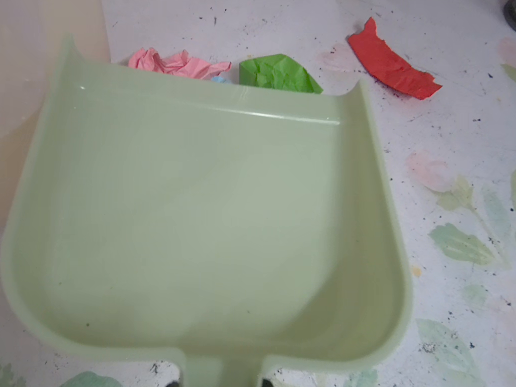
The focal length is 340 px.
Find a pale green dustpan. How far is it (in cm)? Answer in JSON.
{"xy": [202, 241], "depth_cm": 12.2}
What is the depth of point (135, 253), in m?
0.12
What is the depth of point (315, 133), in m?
0.14
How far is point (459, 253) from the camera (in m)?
0.27
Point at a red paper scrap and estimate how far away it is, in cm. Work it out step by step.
Location: (383, 63)
Opposite edges: (358, 33), (425, 98)
Size in pixels = √((425 - 358)² + (98 - 33)²) = 93 px
Actual size ≈ 9.0 cm
Depth = focal length × actual size / size in pixels = 340 × 9.0 / 93 = 32.9 cm
